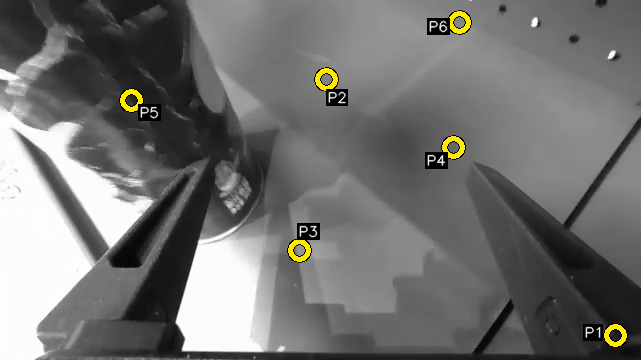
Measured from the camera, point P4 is 21 centimetres away.
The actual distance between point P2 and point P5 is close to 17 centimetres.
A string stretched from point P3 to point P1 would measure 13 centimetres.
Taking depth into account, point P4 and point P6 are 12 centimetres apart.
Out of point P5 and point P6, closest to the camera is point P5.
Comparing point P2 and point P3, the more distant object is point P2.
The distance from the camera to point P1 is 6 centimetres.
